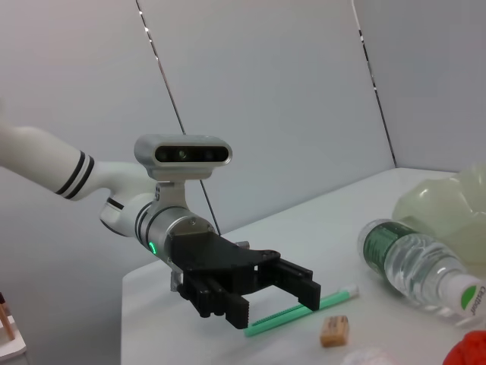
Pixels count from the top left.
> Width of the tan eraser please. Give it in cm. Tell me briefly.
My estimate is 2.5 cm.
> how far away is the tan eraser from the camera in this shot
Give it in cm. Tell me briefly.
41.8 cm from the camera.
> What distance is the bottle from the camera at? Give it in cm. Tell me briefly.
Roughly 41.4 cm.
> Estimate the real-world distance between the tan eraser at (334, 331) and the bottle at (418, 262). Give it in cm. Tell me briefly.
Best guess: 9.7 cm.
